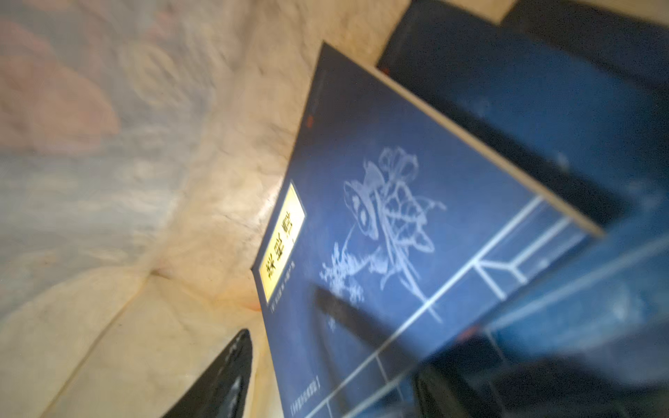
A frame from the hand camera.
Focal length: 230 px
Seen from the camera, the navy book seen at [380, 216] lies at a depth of 8.8 centimeters.
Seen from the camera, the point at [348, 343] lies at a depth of 10.0 centimeters.
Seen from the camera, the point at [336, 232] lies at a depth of 10.9 centimeters.
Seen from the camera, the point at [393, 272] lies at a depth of 8.2 centimeters.
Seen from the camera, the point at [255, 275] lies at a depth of 18.4 centimeters.
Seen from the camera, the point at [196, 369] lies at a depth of 18.2 centimeters.
